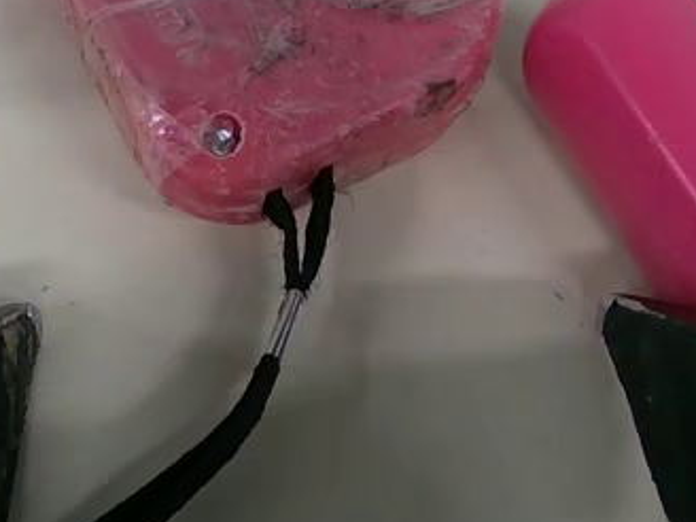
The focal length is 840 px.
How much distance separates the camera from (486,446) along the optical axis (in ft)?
0.342

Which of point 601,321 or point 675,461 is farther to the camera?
point 601,321

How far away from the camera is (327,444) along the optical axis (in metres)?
0.102

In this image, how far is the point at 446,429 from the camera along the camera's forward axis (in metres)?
0.104

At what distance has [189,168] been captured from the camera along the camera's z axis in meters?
0.095

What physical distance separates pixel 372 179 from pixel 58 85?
0.046 meters

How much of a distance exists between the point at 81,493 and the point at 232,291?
1.20 inches

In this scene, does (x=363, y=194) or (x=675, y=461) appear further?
(x=363, y=194)

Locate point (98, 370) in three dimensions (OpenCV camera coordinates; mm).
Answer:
(-30, 13, 100)

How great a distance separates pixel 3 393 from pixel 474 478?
0.055 m

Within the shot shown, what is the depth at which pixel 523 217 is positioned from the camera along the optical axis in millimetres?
117

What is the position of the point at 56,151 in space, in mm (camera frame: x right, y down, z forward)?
(-40, -15, 111)

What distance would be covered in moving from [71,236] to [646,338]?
69 mm

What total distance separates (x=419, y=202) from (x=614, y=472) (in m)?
0.041

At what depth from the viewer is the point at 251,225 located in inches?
4.32

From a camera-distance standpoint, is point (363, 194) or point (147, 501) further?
point (363, 194)

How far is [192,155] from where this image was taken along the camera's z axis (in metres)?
0.094

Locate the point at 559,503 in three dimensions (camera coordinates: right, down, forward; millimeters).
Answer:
(25, 29, 103)

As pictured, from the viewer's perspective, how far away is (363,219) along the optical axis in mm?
113

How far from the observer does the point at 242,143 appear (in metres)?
0.095

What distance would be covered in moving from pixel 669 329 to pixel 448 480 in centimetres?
3.1
